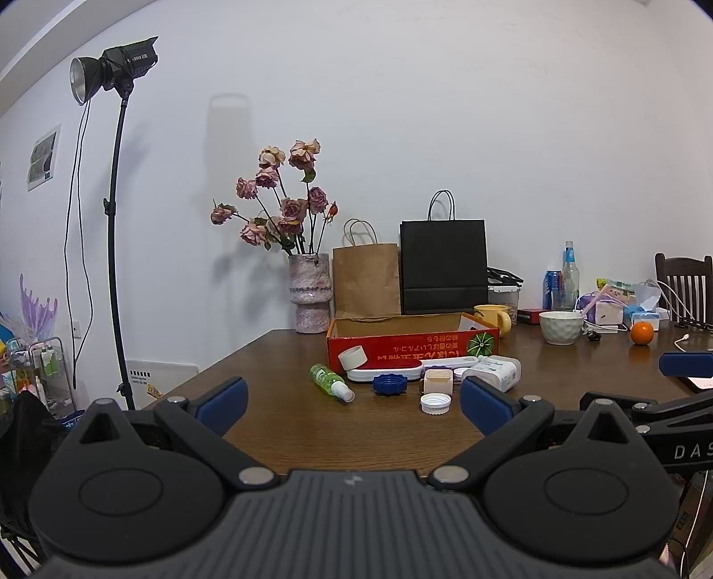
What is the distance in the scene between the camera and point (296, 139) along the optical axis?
106.5cm

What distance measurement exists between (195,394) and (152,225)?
3.172 ft

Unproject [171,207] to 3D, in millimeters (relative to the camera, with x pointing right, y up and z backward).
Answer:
(-720, 355, -1137)

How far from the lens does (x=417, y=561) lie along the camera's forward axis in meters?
0.04

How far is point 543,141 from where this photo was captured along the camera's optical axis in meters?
0.97

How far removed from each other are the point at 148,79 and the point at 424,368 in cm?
168.4

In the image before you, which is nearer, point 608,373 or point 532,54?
point 608,373

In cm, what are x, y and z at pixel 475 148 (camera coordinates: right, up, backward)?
(41.2, 50.8, -100.3)

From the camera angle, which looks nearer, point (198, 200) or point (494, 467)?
point (494, 467)

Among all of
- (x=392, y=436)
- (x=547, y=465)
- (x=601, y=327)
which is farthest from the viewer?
(x=601, y=327)

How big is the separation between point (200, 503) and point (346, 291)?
3.270 feet

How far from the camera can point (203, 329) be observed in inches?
46.07

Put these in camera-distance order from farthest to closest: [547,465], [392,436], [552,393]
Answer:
[552,393], [392,436], [547,465]

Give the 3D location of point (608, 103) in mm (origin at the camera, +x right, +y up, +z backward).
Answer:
(1063, 809, -903)

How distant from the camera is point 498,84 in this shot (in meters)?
0.96

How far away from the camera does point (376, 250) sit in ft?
3.35

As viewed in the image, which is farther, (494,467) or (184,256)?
(184,256)

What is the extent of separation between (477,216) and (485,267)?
20.6cm

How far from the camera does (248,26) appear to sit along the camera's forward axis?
1028 mm

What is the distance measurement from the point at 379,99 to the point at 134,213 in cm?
108.6

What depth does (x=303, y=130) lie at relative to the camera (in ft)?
3.47

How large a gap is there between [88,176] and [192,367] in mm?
1111

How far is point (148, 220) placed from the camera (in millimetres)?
1154
